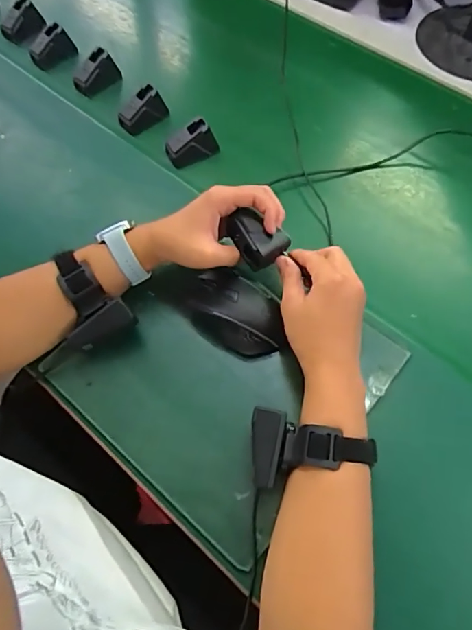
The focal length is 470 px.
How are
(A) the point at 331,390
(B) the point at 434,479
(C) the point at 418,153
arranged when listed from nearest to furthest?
(A) the point at 331,390 < (B) the point at 434,479 < (C) the point at 418,153

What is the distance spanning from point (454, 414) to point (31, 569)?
0.42 m

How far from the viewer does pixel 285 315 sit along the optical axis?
464 mm

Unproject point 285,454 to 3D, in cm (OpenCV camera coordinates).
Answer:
(4.4, 12.3, 41.4)

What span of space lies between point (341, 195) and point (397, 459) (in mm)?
342

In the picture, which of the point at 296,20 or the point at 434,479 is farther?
the point at 296,20

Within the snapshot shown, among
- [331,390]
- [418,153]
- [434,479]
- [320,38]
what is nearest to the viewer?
[331,390]

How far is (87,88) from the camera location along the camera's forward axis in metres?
0.73

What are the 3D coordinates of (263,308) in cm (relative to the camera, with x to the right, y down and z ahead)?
(2.9, -0.7, 49.2)

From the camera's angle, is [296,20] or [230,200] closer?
[230,200]

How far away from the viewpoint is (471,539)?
44.0 centimetres

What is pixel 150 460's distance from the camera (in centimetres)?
46.5

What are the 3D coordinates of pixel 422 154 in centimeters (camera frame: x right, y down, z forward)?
(25.4, -21.7, 63.5)

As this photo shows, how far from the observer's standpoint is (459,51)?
717mm

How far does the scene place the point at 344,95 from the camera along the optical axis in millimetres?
718

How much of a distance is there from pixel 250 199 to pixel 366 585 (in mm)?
357

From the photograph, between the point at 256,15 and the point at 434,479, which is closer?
the point at 434,479

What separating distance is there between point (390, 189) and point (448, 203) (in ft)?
0.25

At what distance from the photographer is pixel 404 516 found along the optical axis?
0.45m

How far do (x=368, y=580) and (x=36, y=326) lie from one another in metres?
0.40

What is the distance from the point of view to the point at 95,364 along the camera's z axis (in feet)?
1.71

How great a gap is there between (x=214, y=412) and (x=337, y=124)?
1.531 feet

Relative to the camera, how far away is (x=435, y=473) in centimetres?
46.8
